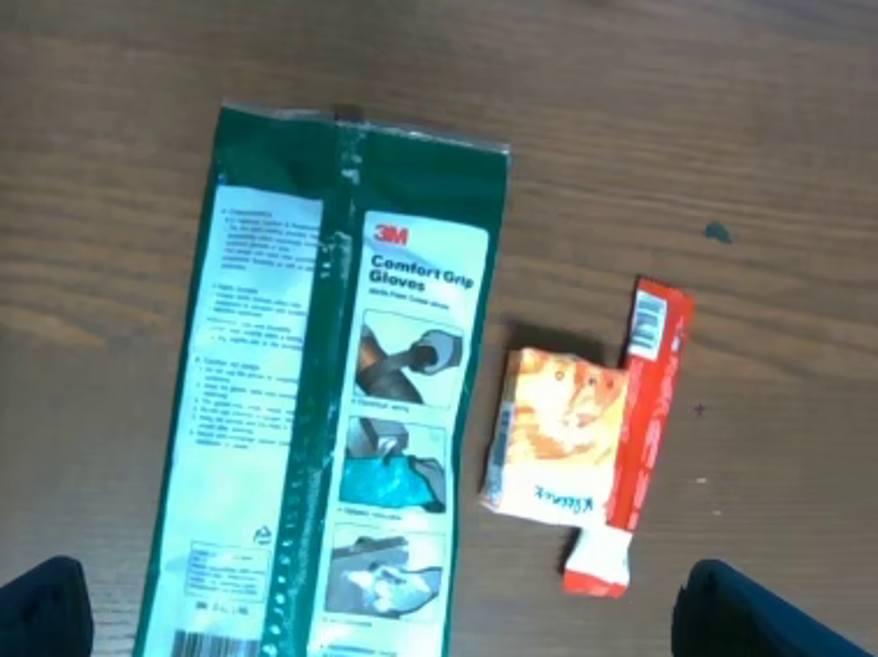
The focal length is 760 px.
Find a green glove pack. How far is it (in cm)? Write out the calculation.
Location: (291, 644)
Edges: (172, 425), (458, 460)
Span in the image = √((458 − 172)² + (460 − 425)²) = 288 px
Physical span ≈ 12.8 cm
Depth = focal length × physical span ÷ span in the image = 760 × 12.8 ÷ 288 = 33.8 cm
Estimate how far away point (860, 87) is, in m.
0.413
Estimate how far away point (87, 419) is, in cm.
33.3
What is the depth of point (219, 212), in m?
0.344
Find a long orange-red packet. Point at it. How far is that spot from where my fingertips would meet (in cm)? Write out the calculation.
Where the fingertips would meet: at (369, 602), depth ≈ 9.5 cm
Long orange-red packet: at (595, 576), depth ≈ 35.5 cm
Forward = object depth − fingertip depth = 35.5 − 9.5 = 26.0 cm
Right of the fingertips ≈ 10.4 cm
Down from the fingertips ≈ 8.0 cm
Straight-line distance = √(forward² + right² + down²) = √(26.0² + 10.4² + 8.0²) = 29.1 cm
